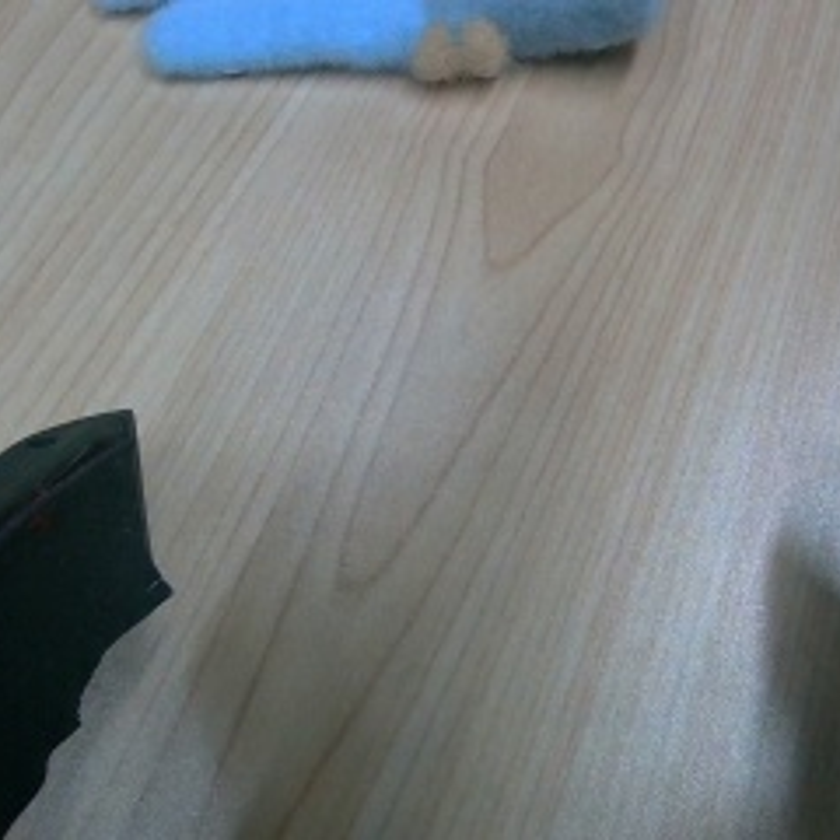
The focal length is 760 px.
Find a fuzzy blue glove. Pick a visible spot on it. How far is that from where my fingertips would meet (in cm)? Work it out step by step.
Where the fingertips would meet: pixel (502, 471), depth ≈ 11.4 cm
Fuzzy blue glove: pixel (435, 40), depth ≈ 14.7 cm
Ahead = object depth - fingertip depth = 14.7 - 11.4 = 3.3 cm
Right of the fingertips ≈ -1.0 cm
Down from the fingertips ≈ -8.1 cm
Straight-line distance = √(ahead² + right² + down²) = √(3.3² + (-1.0)² + (-8.1)²) = 8.8 cm
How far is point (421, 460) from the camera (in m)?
0.114
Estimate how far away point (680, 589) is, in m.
0.102
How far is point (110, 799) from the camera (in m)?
0.096
